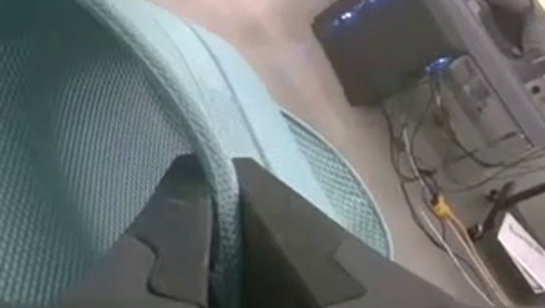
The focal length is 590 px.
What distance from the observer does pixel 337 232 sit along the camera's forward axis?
81 millimetres

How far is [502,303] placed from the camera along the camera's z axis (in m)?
2.889

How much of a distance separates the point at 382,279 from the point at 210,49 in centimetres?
6.9

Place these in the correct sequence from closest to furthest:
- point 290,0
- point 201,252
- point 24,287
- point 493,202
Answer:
point 201,252
point 24,287
point 290,0
point 493,202

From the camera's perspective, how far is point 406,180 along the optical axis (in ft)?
9.295

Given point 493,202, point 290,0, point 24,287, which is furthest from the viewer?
point 493,202

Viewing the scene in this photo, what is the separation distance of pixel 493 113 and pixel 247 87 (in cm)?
313.7

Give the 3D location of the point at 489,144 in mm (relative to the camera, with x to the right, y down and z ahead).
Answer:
(1009, -60, 3082)

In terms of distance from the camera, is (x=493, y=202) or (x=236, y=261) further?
(x=493, y=202)

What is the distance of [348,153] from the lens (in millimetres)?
2556

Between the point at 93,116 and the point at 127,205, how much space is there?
21mm

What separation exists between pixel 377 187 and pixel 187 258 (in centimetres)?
257.1

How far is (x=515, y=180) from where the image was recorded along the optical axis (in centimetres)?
329.9

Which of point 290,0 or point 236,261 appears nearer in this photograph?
point 236,261

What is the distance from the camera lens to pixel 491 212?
3132 mm

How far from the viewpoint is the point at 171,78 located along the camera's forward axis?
0.097 metres

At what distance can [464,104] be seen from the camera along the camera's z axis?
3132 millimetres

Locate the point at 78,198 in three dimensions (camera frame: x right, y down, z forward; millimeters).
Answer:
(-44, 10, 130)

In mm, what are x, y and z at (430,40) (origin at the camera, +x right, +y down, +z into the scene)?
(651, -486, 2643)

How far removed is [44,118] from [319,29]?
111.71 inches

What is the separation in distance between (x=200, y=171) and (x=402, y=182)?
2.753 meters

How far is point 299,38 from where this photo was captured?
107.55 inches
